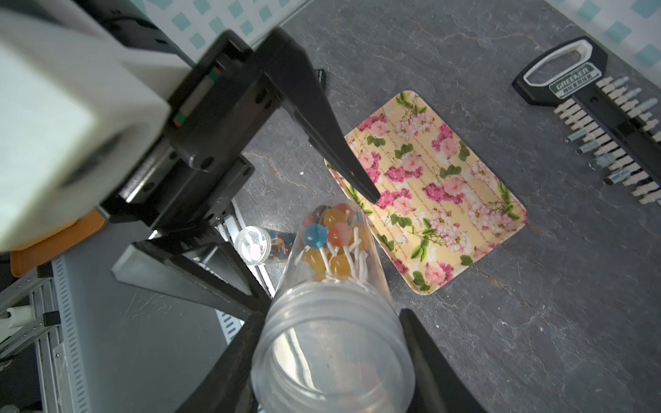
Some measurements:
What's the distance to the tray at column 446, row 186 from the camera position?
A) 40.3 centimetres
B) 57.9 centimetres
A
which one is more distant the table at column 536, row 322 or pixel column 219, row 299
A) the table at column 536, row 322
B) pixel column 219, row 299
A
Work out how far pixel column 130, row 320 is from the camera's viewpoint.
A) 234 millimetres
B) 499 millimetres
B
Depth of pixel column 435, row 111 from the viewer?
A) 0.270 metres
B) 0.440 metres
B
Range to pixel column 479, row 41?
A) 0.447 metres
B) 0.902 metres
A
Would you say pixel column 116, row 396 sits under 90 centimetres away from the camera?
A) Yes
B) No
A
